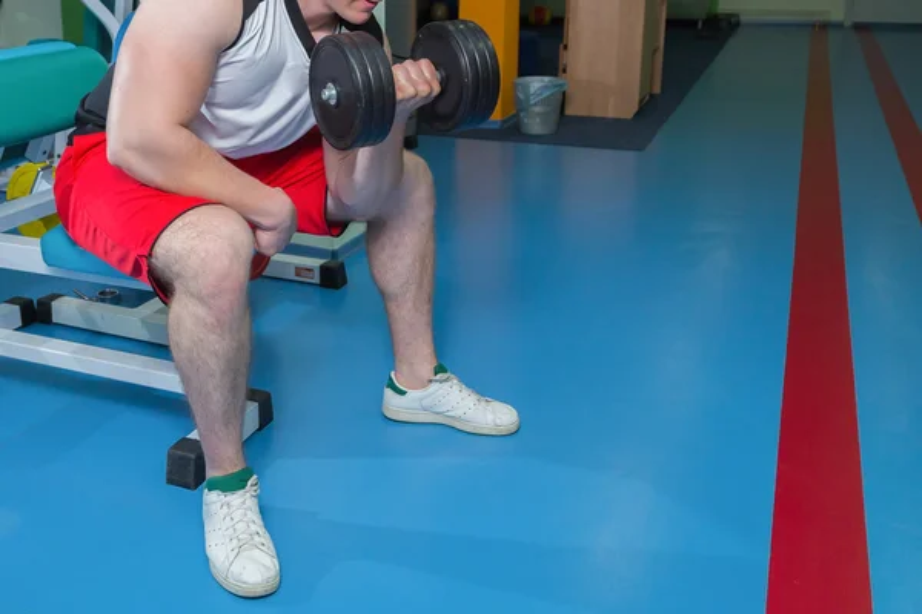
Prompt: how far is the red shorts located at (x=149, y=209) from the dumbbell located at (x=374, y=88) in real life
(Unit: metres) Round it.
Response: 0.5 meters

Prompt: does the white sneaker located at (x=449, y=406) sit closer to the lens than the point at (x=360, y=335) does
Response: yes

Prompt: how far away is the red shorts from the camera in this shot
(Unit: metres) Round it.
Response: 2.7 meters

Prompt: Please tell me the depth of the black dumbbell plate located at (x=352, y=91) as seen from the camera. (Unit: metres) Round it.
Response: 2.5 meters

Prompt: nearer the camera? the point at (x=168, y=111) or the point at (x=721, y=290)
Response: the point at (x=168, y=111)

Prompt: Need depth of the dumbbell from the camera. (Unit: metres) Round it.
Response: 2.5 meters

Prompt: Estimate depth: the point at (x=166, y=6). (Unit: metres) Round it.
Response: 2.5 meters

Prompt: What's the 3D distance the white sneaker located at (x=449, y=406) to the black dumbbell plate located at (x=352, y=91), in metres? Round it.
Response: 0.9 meters

